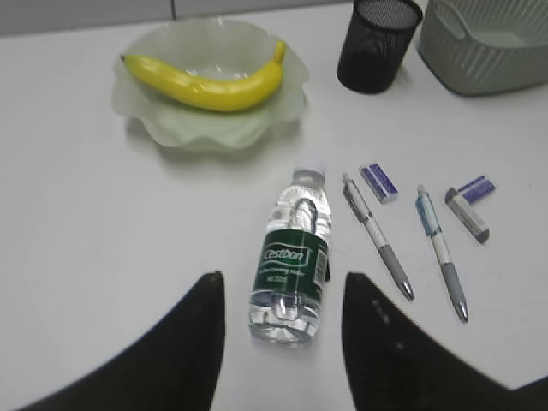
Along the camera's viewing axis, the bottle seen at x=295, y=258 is 346 millimeters out.
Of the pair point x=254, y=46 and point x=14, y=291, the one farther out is point x=254, y=46.
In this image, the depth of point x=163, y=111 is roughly 494 millimeters.
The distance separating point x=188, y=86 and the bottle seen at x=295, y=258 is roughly 242 millimeters.
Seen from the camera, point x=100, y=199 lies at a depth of 423 millimeters.
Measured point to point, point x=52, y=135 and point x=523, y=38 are 662 millimeters apart.
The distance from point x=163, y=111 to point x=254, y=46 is 141 millimeters.
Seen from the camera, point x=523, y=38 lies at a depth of 637 millimeters.
